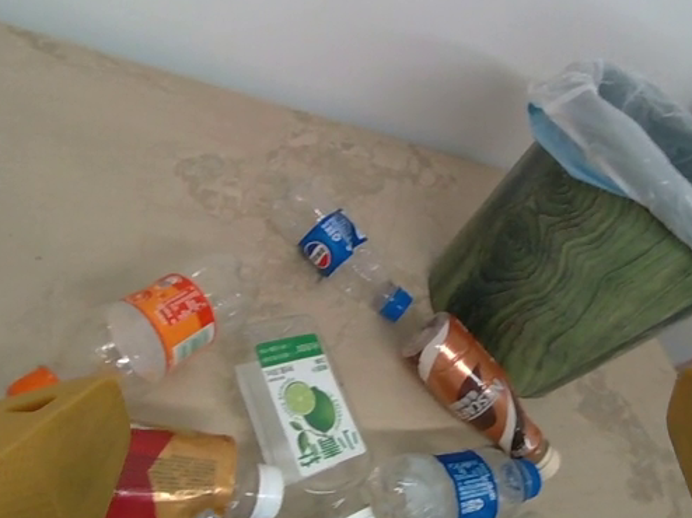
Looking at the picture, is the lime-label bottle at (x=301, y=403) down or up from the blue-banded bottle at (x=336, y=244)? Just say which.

Down

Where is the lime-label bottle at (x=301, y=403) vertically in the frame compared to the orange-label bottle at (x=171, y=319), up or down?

Down

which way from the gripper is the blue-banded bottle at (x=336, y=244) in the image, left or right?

Left

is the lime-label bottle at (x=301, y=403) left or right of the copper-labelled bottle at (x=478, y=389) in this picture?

Left

